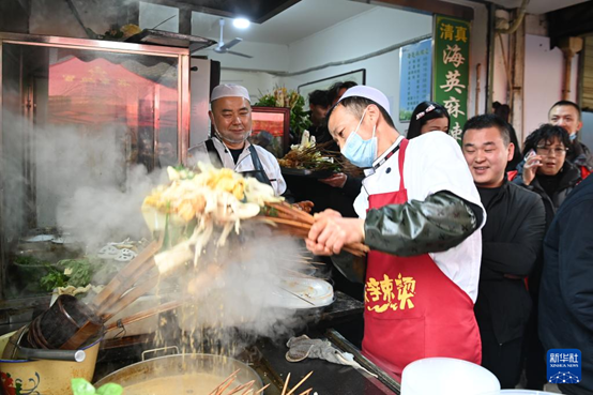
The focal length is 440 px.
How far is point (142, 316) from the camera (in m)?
2.037
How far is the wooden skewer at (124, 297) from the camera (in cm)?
172.9
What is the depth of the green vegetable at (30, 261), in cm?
300.2
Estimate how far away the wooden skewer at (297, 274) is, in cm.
292.1
